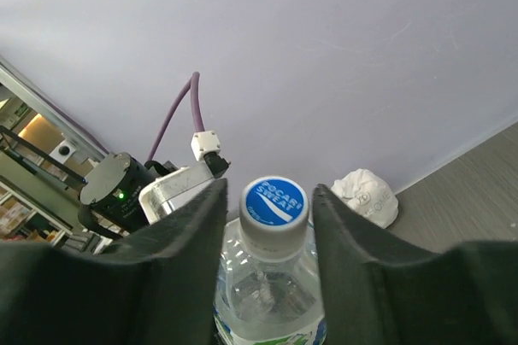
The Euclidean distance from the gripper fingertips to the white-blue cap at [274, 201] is 0.6 in.
